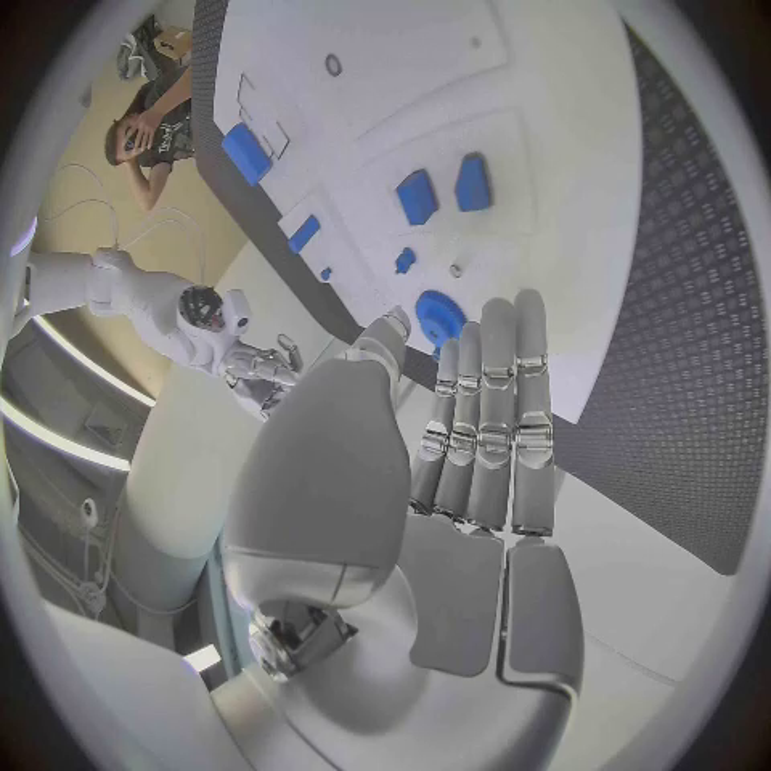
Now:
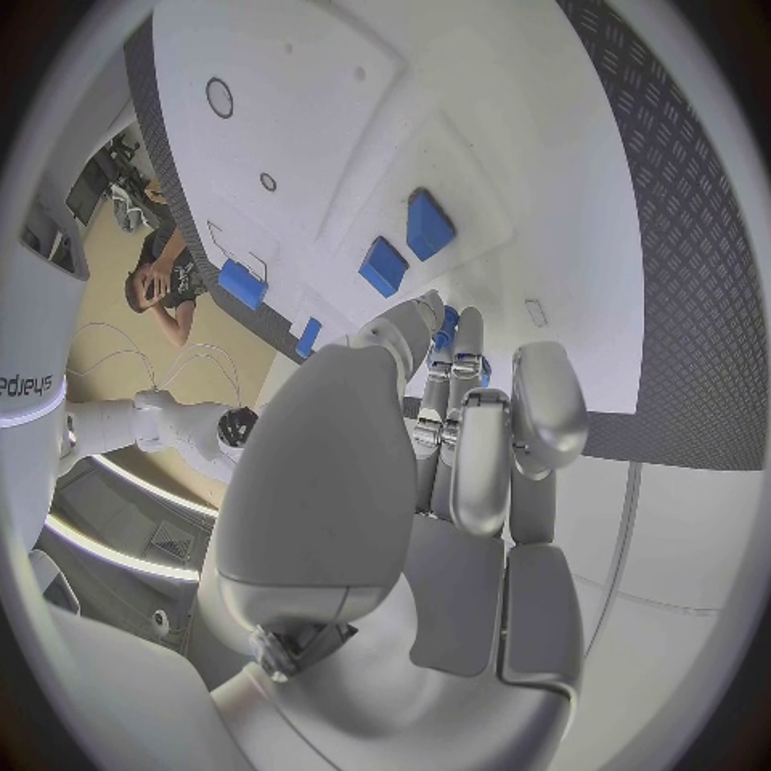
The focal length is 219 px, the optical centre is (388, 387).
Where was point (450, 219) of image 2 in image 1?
[491, 191]
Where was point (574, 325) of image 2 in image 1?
[552, 327]
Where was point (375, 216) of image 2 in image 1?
[427, 150]
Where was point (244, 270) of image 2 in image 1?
[255, 141]
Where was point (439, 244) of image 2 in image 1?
[474, 206]
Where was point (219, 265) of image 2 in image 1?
[224, 128]
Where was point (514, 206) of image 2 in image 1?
[544, 212]
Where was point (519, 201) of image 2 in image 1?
[549, 211]
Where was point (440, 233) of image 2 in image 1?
[479, 198]
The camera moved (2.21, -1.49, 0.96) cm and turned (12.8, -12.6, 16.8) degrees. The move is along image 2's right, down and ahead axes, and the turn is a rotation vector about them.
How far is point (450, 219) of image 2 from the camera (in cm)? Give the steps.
Match in image 1: (491, 191)
Lens distortion: too large to triangulate
Depth by eye ~ 8.2 cm
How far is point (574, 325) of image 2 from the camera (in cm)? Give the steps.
Match in image 1: (552, 327)
Lens distortion: too large to triangulate
Depth by eye ~ 9.9 cm
